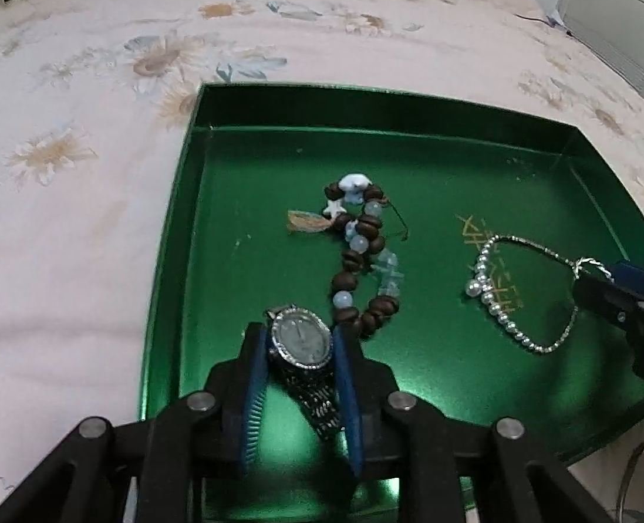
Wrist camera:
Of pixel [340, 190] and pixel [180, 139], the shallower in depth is pixel [340, 190].
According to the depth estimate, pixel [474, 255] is seven inches from the camera.
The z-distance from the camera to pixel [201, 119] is seven inches.
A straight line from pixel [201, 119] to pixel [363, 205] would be four inches long.
